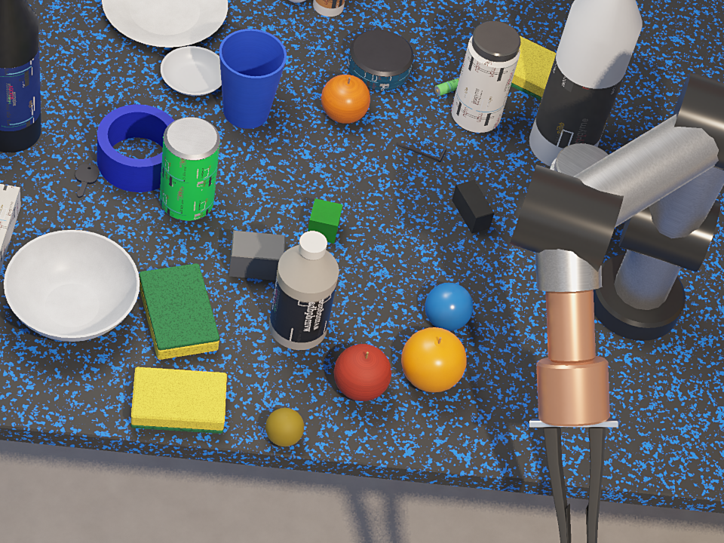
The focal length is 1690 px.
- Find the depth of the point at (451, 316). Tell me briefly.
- I'd say 6.4 feet.
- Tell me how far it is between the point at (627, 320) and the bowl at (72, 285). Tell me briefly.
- About 2.1 feet apart.
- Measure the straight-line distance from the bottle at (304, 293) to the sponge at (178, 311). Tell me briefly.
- About 0.5 feet apart.
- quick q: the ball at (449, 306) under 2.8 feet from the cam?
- nope
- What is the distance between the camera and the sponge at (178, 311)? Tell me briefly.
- Roughly 6.4 feet.
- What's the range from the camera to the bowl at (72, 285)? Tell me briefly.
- The camera is 6.5 feet from the bowl at (72, 285).
